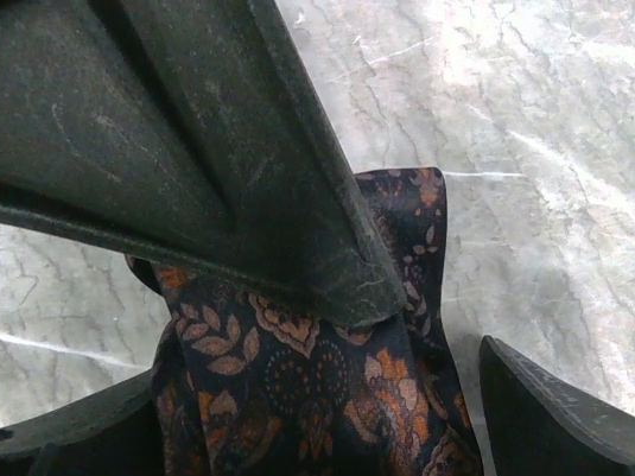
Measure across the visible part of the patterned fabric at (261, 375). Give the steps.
True size ≈ 6.0 cm
Opposite edges: (154, 392), (446, 347)
Apparent size = √((446 − 154)² + (392 − 347)²) = 295 px
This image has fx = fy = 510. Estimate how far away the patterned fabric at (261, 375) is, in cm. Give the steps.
Depth = focal length × true size / apparent size = 510 × 6.0 / 295 = 10.4 cm
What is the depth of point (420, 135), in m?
0.167
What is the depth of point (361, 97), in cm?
17.0
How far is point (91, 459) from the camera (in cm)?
7.5
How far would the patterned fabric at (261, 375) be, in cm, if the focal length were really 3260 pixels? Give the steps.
Depth = focal length × true size / apparent size = 3260 × 6.0 / 295 = 66.3 cm
